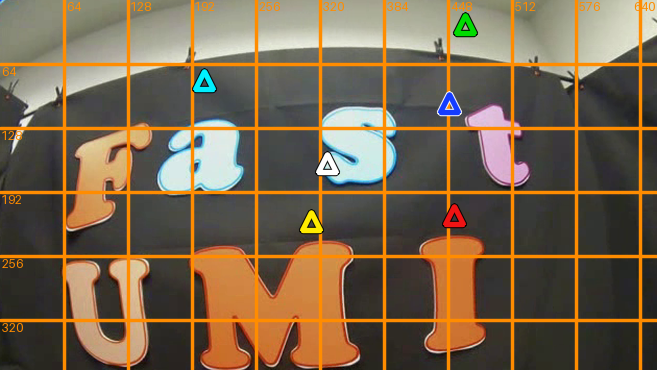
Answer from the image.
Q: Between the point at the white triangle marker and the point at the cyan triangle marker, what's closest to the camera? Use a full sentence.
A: Comparing the point at the white triangle marker with the point at the cyan triangle marker, the nearer to the camera is the point at the white triangle marker.
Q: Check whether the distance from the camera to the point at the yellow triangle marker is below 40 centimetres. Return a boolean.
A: False
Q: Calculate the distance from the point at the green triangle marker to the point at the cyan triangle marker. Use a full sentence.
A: Measured in 3D, the distance from the point at the green triangle marker to the point at the cyan triangle marker is 145.8 centimetres.
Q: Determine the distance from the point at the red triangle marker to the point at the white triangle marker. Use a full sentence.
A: The Euclidean distance from the point at the red triangle marker to the point at the white triangle marker measures 34.2 centimetres.
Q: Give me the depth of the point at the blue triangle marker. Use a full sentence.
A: From the viewpoint of this photo, the point at the blue triangle marker is 94.0 centimetres away.
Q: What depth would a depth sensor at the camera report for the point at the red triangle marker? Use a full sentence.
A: The distance from the camera to the point at the red triangle marker comes out to 78.9 centimetres.
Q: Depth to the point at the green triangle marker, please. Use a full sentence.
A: The point at the green triangle marker has a depth from the camera of 165.0 centimetres.
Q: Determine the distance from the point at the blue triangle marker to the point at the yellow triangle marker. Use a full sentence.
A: In the real scene, the point at the blue triangle marker and the point at the yellow triangle marker are separated by 56.3 centimetres, point to point.
